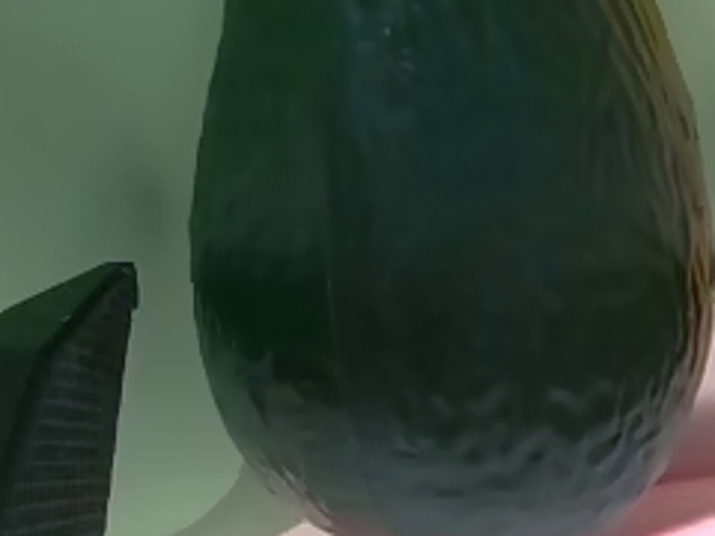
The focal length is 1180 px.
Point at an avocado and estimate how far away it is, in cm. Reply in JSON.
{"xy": [454, 251], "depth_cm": 10.8}
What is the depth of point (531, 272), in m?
0.109
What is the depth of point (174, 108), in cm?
15.1
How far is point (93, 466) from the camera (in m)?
0.111
